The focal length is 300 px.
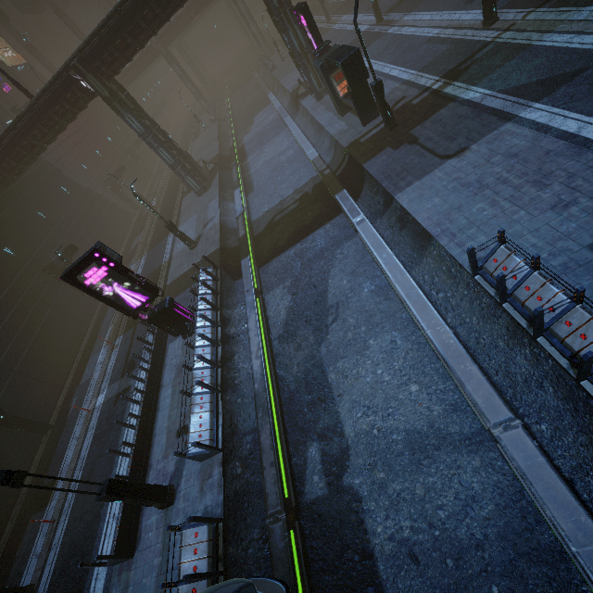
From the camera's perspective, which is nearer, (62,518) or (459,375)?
(459,375)

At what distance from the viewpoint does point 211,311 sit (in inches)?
603

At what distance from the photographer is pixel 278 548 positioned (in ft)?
26.6

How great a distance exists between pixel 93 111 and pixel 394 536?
59.8 m

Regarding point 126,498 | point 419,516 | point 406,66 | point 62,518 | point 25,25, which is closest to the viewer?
point 419,516

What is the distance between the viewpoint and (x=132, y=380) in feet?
54.0

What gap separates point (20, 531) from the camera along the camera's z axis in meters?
14.4

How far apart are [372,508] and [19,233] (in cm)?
3178

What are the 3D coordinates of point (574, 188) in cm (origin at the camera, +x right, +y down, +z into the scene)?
(821, -318, 874)

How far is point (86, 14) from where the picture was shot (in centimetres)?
6094

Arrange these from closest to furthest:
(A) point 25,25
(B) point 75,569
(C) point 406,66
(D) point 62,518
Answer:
1. (B) point 75,569
2. (D) point 62,518
3. (C) point 406,66
4. (A) point 25,25

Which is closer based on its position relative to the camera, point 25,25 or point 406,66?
point 406,66

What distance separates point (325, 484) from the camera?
29.7 feet

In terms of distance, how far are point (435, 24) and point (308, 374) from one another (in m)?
25.5

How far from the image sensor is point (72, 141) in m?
36.4

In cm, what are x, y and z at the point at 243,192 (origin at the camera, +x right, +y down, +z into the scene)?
(-456, -892, 2538)

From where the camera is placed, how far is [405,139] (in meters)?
14.9

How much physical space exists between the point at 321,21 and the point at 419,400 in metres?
54.4

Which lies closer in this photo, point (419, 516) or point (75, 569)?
point (419, 516)

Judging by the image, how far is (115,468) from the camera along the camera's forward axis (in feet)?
43.1

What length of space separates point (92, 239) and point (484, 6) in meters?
35.9

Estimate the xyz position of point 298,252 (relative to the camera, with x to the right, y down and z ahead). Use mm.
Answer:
(129, -2442, 16453)

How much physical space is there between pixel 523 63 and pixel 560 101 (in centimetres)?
400
